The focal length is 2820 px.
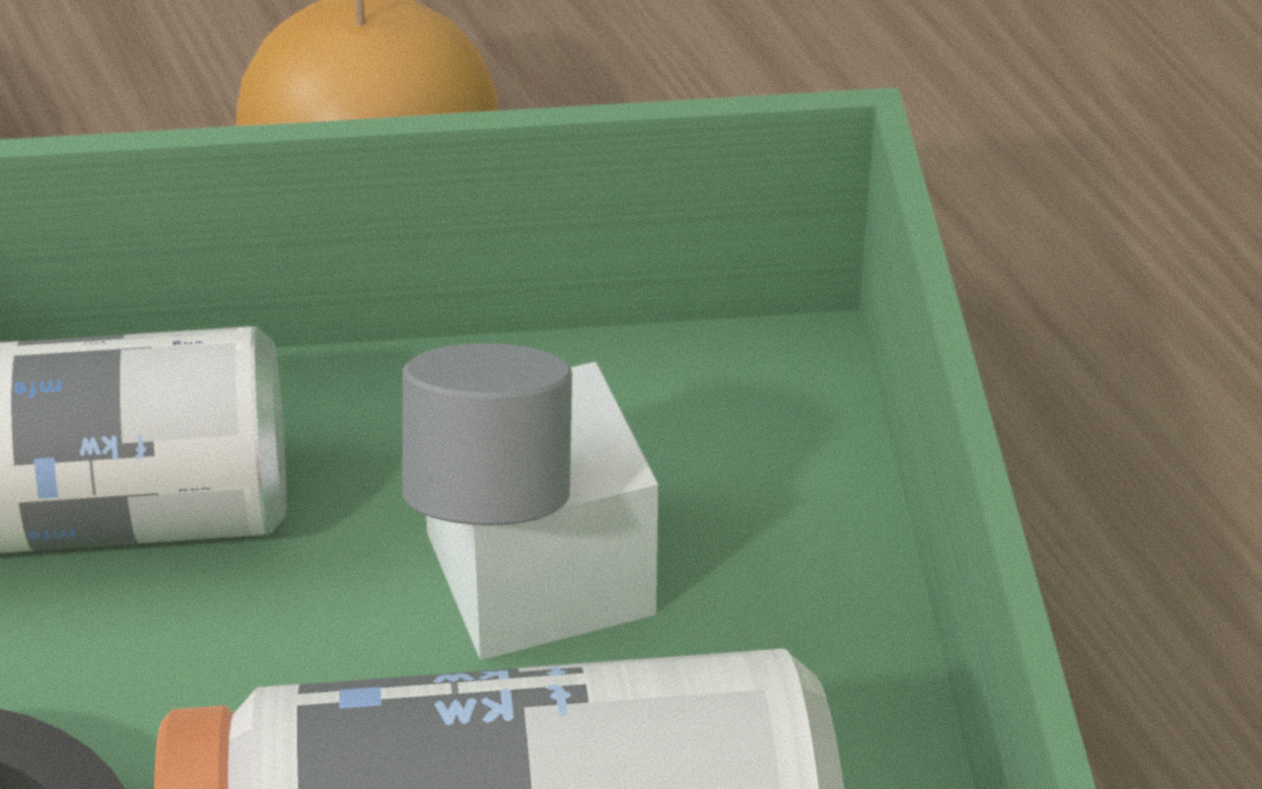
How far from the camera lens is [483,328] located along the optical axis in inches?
31.00

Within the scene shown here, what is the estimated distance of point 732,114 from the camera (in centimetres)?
74.5

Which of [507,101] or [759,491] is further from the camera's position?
[507,101]

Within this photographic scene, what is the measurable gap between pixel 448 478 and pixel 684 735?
101 mm

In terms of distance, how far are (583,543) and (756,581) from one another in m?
0.057

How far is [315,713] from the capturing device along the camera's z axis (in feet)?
1.906

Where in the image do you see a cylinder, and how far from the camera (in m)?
[487, 434], 0.640 m

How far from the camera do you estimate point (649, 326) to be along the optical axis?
0.791 metres

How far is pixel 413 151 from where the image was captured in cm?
74.2

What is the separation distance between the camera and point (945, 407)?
677 mm

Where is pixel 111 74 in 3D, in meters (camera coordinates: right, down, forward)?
(-0.162, -0.100, 0.881)

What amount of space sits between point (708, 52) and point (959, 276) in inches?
5.06

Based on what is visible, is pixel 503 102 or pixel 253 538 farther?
pixel 503 102

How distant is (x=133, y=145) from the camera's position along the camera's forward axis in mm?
734

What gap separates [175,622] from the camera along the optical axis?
70.9cm

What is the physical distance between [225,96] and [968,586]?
32.4cm

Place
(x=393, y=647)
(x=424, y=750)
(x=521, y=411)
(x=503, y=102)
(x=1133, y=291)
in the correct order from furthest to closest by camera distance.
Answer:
(x=503, y=102), (x=1133, y=291), (x=393, y=647), (x=521, y=411), (x=424, y=750)

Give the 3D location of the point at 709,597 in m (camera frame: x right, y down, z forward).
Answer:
(0.020, 0.051, 0.716)
